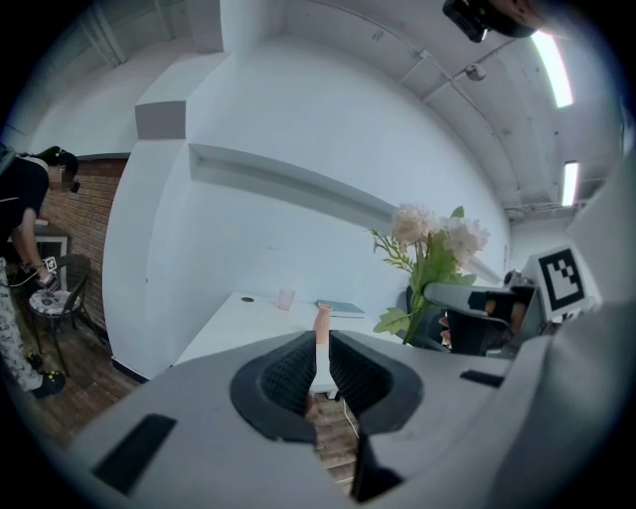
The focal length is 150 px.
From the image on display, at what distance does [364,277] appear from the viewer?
3.326ft

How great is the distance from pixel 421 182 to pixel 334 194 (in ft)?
2.41

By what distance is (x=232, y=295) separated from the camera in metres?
0.70

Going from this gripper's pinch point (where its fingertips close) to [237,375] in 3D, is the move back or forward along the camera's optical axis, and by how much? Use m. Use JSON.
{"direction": "back", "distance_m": 0.060}

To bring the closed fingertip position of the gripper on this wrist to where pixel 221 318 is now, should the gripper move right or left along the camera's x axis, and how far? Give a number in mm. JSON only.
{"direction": "left", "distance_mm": 368}

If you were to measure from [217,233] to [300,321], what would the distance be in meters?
0.66

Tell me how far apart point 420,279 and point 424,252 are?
37 millimetres

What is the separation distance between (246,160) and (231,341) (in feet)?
2.83

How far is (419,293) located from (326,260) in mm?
767

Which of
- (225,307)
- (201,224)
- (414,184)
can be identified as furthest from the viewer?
(414,184)

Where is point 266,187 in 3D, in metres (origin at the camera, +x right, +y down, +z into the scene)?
(-0.315, -0.398, 0.822)

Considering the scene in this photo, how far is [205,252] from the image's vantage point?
2.401ft

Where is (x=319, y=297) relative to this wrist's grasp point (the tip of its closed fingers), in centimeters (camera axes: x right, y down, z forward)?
(-1.0, 22.3, 81.6)

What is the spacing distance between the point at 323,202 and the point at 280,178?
0.30m

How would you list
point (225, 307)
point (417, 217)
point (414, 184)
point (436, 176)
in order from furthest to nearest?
point (436, 176)
point (414, 184)
point (225, 307)
point (417, 217)

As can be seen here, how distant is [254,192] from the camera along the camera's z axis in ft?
2.64

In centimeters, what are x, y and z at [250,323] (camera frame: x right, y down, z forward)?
(-25.6, 25.9, 50.1)

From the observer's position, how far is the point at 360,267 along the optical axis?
3.290 feet

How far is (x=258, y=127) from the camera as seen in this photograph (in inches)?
25.18

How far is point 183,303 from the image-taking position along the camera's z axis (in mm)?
690

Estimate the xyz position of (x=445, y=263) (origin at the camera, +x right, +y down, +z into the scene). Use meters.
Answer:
(0.163, 0.013, 0.160)

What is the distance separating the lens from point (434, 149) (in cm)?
107.4

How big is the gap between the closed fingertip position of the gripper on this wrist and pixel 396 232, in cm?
14.6

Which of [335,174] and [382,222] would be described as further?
[382,222]

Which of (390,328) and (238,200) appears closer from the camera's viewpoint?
(390,328)

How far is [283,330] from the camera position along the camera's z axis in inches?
20.27

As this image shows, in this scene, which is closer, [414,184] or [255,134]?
[255,134]
